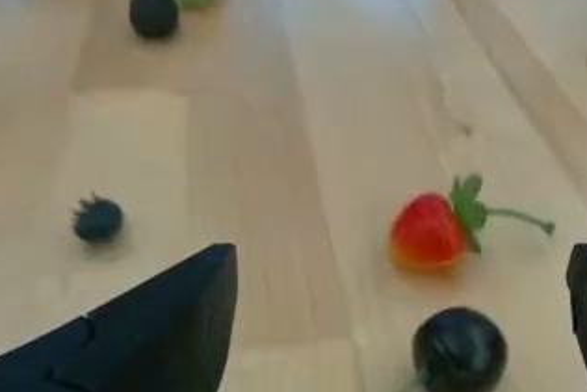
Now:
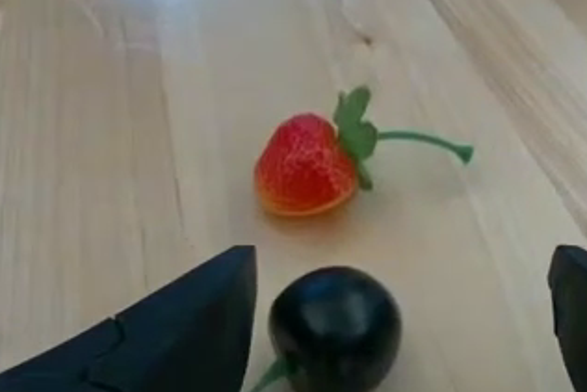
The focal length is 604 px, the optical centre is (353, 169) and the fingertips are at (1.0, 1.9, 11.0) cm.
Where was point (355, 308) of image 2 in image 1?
[475, 337]
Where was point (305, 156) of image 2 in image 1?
[431, 226]
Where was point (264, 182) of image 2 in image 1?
[399, 243]
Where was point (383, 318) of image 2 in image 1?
[495, 345]
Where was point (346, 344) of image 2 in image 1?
[467, 363]
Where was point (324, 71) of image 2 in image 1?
[433, 156]
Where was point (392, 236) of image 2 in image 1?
[496, 289]
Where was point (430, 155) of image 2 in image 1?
[521, 229]
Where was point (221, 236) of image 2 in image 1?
[366, 282]
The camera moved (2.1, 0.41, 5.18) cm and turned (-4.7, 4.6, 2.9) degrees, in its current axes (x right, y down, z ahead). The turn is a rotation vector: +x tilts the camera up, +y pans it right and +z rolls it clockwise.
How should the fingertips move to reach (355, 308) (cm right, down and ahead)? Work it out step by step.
Same point in image 1: (475, 337)
Lens distortion: small
With the camera's turn undone = (475, 337) rotated by (4.7, -4.6, -2.9) degrees = (430, 278)
Shift in x = 430 − 355 = 75 px
Pixels from centre = 430 − 353 = 77 px
Depth = (focal length × move right − pixels from centre × move ahead) / shift = (604 × 2.1 − 77 × 5.18) / 75 = (1268.4 − 398.86) / 75 = 869.54 / 75 = 11.6 cm
Right of the camera = (x − centre x) × depth / focal length = (355 − 353) × 11.6 / 604 = 0.0 cm
Down from the camera = (y − centre y) × depth / focal length = (308 − 169) × 11.6 / 604 = 2.7 cm
From the fingertips = (right, down, depth) − fingertips = (0.0, 2.7, 11.6) − (1.0, 1.9, 11.0) = (-1.0, 0.8, 0.6) cm
If I closed now, would that point be between the fingertips? yes
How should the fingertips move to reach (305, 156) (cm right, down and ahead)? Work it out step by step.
Same point in image 1: (431, 226)
Lens distortion: small
With the camera's turn undone = (431, 226) rotated by (4.7, -4.6, -2.9) degrees = (383, 173)
Shift in x = 383 − 305 = 78 px
Pixels from centre = 383 − 353 = 30 px
Depth = (focal length × move right − pixels from centre × move ahead) / shift = (604 × 2.1 − 30 × 5.18) / 78 = (1268.4 − 155.4) / 78 = 1113 / 78 = 14.3 cm
Right of the camera = (x − centre x) × depth / focal length = (305 − 353) × 14.3 / 604 = -1.1 cm
Down from the camera = (y − centre y) × depth / focal length = (156 − 169) × 14.3 / 604 = -0.3 cm
From the fingertips = (right, down, depth) − fingertips = (-1.1, -0.3, 14.3) − (1.0, 1.9, 11.0) = (-2.1, -2.2, 3.3) cm
If I closed now, would that point be between the fingertips? no
